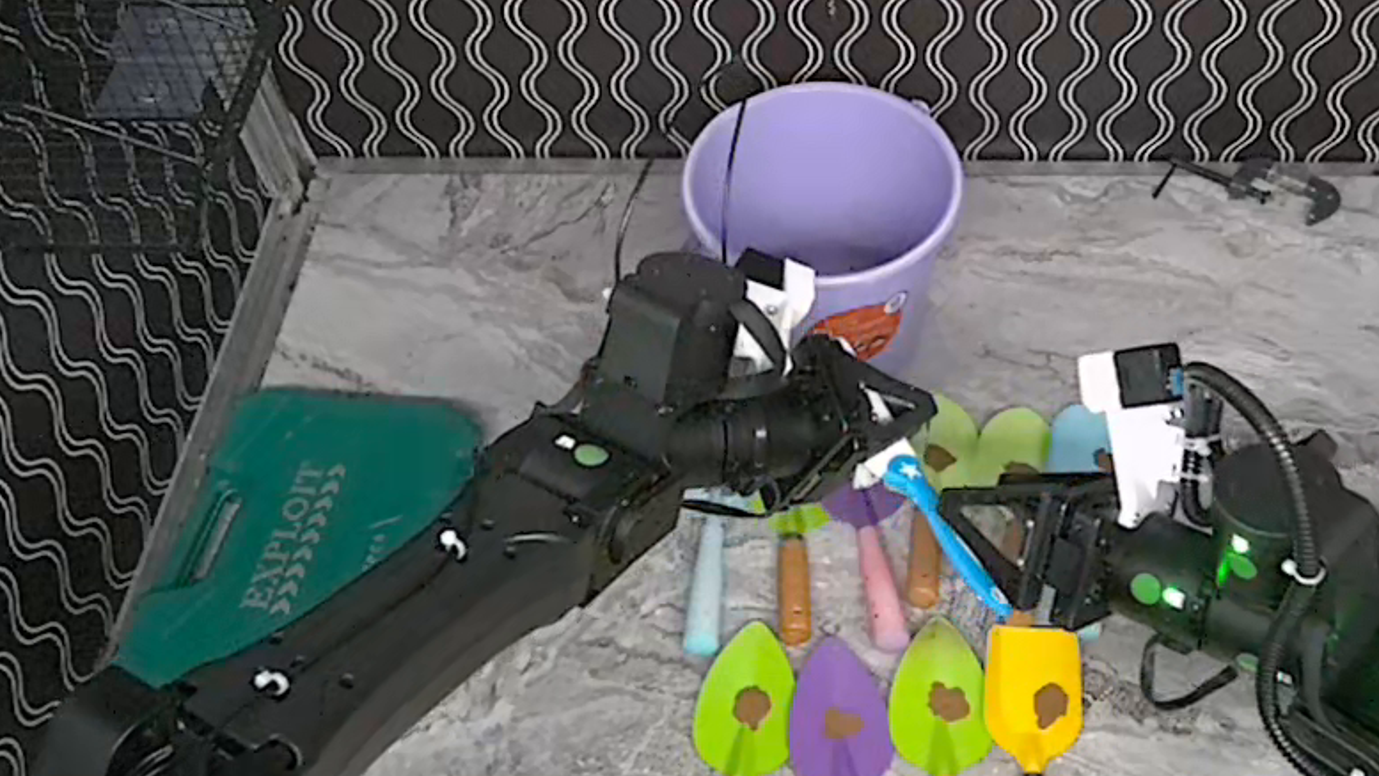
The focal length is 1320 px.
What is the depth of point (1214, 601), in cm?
61.2
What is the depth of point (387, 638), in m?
0.51
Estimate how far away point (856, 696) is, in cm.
90.7
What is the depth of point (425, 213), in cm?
120.1
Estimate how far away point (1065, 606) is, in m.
0.66
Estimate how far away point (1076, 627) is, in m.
0.66
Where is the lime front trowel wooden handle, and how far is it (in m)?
(746, 704), 0.905 m
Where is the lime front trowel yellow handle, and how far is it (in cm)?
(937, 698), 90.7 cm
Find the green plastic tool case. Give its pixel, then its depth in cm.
(299, 466), 96.9 cm
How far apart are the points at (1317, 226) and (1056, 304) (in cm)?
25.2
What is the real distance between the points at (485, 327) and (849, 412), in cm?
51.2
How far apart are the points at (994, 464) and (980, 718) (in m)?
0.21
